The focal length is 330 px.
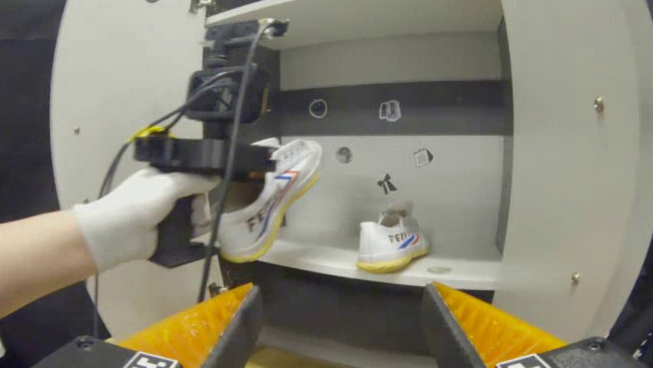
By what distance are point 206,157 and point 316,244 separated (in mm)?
388

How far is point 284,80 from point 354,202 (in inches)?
14.61

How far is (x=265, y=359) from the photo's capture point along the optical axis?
0.616m

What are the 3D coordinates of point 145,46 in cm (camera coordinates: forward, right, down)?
(37.9, -27.6, -22.8)

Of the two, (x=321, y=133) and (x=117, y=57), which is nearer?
(x=117, y=57)

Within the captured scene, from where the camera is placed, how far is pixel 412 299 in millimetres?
667

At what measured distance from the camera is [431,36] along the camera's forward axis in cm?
56.3

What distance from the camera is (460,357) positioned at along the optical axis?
9.1 cm

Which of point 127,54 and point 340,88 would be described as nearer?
point 127,54

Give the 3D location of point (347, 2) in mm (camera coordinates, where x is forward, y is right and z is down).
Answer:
(410, 29, -311)

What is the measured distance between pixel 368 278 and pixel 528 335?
36.4 centimetres

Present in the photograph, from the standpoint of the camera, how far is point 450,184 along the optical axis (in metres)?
0.614

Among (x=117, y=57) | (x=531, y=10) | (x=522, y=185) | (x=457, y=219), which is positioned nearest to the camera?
(x=531, y=10)

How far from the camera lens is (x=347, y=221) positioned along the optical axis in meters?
0.732

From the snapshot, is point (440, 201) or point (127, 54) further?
point (440, 201)

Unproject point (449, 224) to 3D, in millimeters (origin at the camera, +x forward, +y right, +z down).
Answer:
(630, 257, 100)

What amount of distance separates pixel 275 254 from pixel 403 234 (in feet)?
0.678

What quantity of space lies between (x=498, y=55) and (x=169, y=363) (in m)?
0.677

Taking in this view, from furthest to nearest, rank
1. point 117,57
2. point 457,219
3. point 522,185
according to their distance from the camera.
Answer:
point 457,219 > point 117,57 > point 522,185

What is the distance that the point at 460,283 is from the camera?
0.389 meters

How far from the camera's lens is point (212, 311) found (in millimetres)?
124

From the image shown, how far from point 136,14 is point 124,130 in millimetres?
200

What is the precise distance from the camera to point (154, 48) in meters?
0.395
